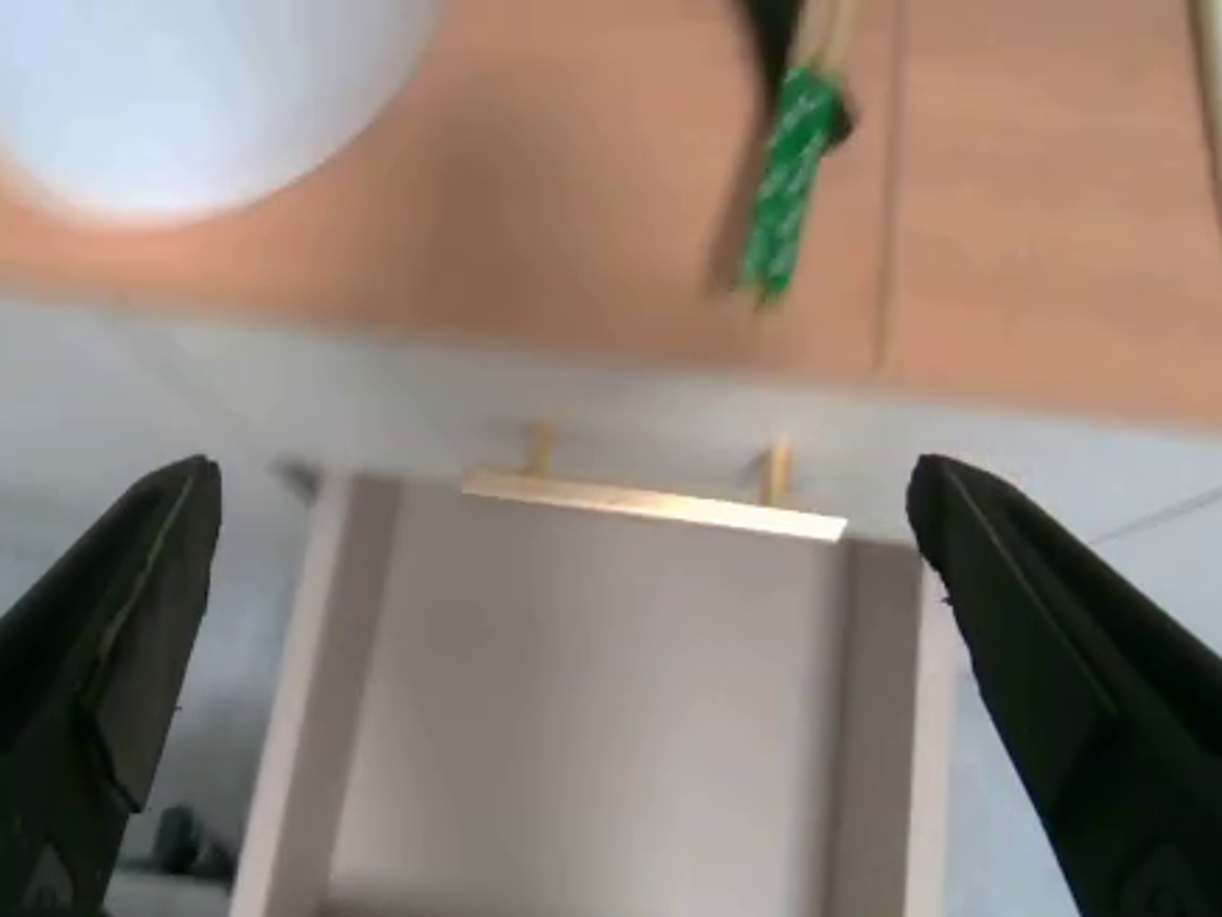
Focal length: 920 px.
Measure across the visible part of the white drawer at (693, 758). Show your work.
Actual size ≈ 38.1 cm
Edge pixels: (271, 728), (941, 777)
Size in the image = sqrt((941 - 271)^2 + (777 - 728)^2) = 672 px
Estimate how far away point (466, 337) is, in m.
0.26
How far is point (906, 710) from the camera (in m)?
0.53
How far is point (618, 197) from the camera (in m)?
0.27
